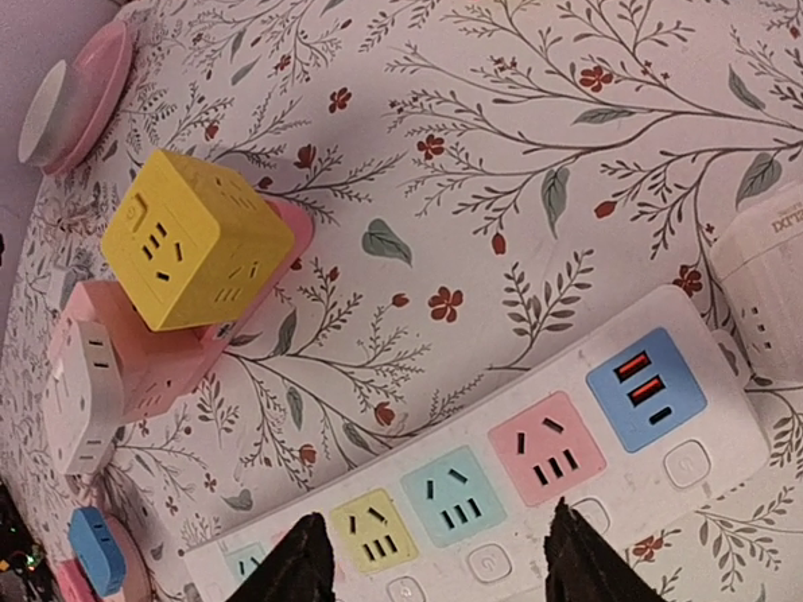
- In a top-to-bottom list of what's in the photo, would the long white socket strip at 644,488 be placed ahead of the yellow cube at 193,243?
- no
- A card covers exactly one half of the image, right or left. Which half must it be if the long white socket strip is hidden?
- right
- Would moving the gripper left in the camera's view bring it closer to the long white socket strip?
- no
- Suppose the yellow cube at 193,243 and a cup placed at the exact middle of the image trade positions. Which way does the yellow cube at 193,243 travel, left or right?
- right
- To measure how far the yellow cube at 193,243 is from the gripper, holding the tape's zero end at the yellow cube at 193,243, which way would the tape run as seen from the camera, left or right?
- right
